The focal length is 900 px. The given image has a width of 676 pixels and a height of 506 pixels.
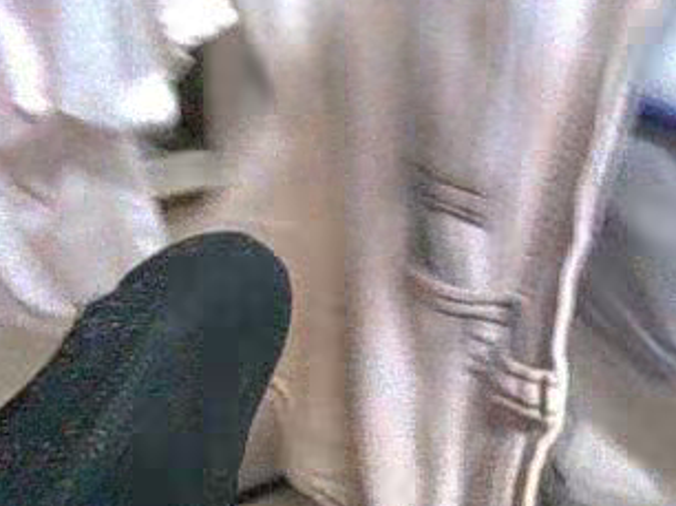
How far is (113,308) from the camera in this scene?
83 mm

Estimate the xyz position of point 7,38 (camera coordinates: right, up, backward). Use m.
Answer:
(-0.197, 0.131, -0.581)

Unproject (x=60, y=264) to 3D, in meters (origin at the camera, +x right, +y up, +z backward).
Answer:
(-0.197, -0.007, -0.696)

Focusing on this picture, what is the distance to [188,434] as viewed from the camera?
7.6 cm

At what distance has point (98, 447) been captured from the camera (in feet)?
0.221

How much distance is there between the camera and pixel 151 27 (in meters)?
0.565

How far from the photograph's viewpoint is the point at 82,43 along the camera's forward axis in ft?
1.867

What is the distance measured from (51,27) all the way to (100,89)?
4.5 centimetres

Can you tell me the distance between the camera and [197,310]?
7.9cm

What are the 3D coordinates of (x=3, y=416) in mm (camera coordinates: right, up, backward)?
(-25, -12, -74)

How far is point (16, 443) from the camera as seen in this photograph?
69 mm

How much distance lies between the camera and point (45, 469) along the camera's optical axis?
0.217ft

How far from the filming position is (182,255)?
0.306 ft
